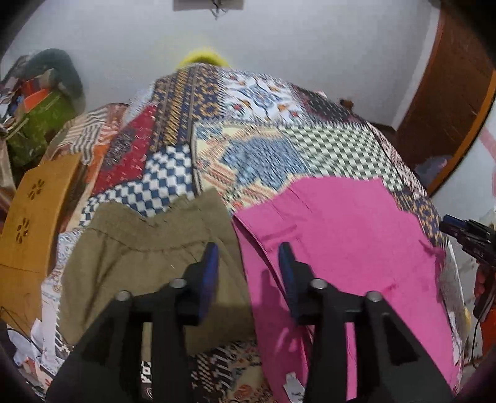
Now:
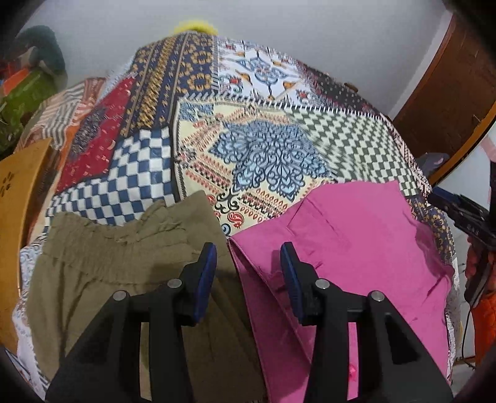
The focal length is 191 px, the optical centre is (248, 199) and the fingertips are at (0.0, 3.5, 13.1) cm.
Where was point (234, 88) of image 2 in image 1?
[237, 113]
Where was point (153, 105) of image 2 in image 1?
[175, 128]
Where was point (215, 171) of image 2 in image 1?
[223, 174]
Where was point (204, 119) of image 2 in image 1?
[214, 138]
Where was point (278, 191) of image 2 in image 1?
[268, 185]
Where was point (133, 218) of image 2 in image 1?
[161, 211]
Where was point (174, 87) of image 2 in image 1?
[190, 114]
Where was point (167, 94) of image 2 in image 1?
[185, 119]
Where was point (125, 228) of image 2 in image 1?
[155, 217]
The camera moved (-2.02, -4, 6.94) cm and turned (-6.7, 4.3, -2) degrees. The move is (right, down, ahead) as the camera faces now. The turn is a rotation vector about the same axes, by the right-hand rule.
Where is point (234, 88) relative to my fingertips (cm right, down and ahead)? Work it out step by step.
Match in image 1: (237, 113)
Lens distortion: too large to triangulate
Estimated depth ≈ 27.2 cm
Right of the camera ≈ -2.4 cm
Down from the camera ≈ -18.0 cm
From the fingertips = (right, down, depth) - fingertips = (-2.4, -18.0, 27.2) - (0.0, 3.5, 13.1) = (-2.4, -21.5, 14.1) cm
Between the fingers? no
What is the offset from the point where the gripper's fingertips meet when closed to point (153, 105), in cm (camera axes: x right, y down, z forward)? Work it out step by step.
Match in image 1: (175, 128)
Lens distortion: too large to triangulate
Estimated depth ≈ 22.0 cm
Right of the camera ≈ -13.4 cm
Down from the camera ≈ -13.2 cm
From the fingertips = (right, down, depth) - fingertips = (-13.4, -13.2, 22.0) - (0.0, 3.5, 13.1) = (-13.4, -16.7, 8.9) cm
Between the fingers? no
